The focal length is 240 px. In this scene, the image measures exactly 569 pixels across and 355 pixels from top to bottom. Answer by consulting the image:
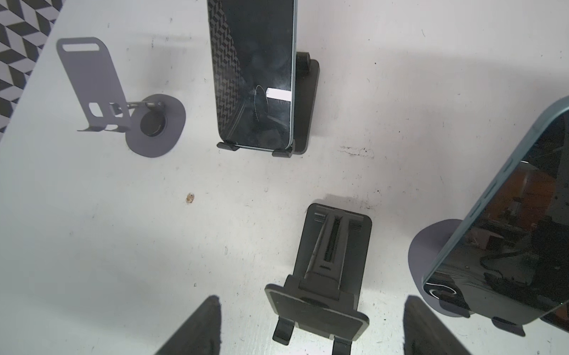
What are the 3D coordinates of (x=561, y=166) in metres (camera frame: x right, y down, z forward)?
(0.112, -0.005, 0.085)

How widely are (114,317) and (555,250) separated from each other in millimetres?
394

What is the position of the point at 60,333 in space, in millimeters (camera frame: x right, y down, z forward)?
(-258, 170, 301)

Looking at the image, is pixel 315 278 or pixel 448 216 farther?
pixel 448 216

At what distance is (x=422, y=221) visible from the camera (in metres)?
0.230

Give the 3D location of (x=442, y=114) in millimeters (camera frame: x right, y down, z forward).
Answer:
(176, -66, 247)

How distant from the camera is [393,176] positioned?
246mm

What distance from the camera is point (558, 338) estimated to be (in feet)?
0.599

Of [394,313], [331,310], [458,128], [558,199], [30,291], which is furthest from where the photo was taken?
[30,291]

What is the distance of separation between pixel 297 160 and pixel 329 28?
0.173 meters

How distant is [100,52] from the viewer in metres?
0.237

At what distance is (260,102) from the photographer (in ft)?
0.678

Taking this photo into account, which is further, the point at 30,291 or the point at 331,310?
the point at 30,291

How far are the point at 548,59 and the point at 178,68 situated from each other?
450 mm

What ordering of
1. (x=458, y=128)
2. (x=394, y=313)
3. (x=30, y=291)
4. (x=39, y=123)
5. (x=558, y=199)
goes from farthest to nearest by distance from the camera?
1. (x=39, y=123)
2. (x=30, y=291)
3. (x=458, y=128)
4. (x=394, y=313)
5. (x=558, y=199)

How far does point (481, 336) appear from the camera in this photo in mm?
198

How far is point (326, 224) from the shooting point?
0.220m

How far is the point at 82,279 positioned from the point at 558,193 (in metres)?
0.436

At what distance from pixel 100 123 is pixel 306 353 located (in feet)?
0.999

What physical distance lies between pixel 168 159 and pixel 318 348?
26.7cm

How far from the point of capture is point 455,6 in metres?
0.270

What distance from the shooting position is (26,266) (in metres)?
0.334
